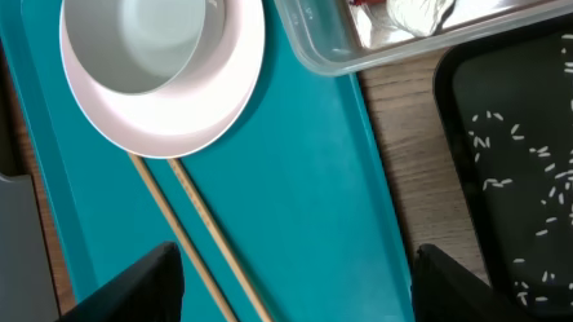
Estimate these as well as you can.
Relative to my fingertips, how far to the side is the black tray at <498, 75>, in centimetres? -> Right 12.1 centimetres
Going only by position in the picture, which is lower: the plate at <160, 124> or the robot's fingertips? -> The robot's fingertips
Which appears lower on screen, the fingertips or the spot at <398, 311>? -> The spot at <398, 311>
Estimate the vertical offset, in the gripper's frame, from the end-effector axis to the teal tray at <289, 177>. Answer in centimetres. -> Down 10.0 centimetres
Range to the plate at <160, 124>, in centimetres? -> Roughly 33.5 centimetres
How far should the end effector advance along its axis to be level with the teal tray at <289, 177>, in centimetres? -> Roughly 18.7 centimetres
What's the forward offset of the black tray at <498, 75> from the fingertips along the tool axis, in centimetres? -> Roughly 16.7 centimetres
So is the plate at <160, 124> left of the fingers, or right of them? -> Left
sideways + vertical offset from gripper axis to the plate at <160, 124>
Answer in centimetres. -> Left 11.0 centimetres; down 7.7 centimetres
